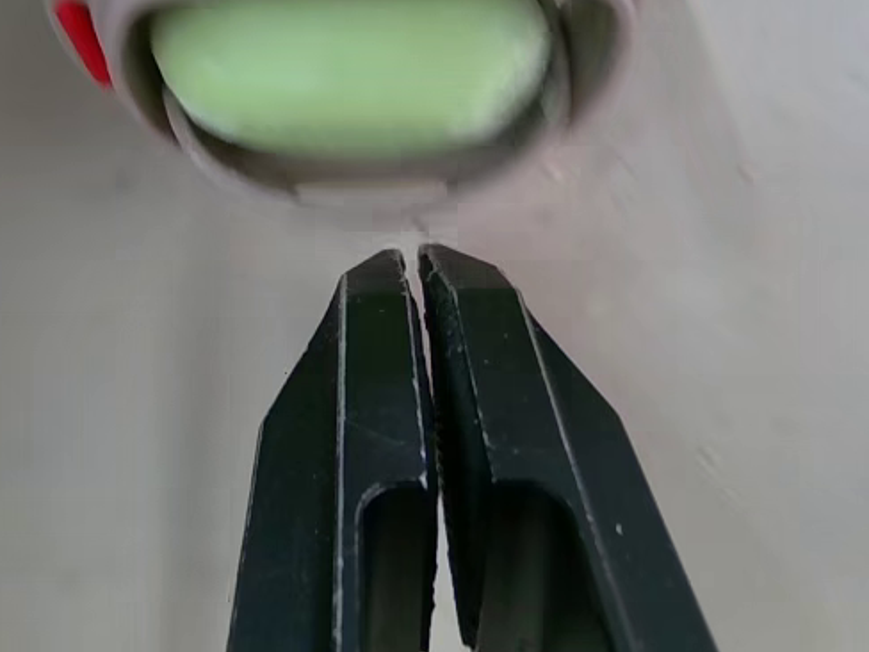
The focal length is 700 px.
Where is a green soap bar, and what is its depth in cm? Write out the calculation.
Position in the image: (310, 72)
Opposite edges: (165, 79), (544, 69)
Span in pixels = √((544 - 165)² + (79 - 69)²) = 379 px
Real span ≈ 4.4 cm
Distance from the camera = focal length × real span / span in pixels = 700 × 4.4 / 379 = 8.1 cm
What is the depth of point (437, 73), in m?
0.08
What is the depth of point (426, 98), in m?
0.08
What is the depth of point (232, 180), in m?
0.09
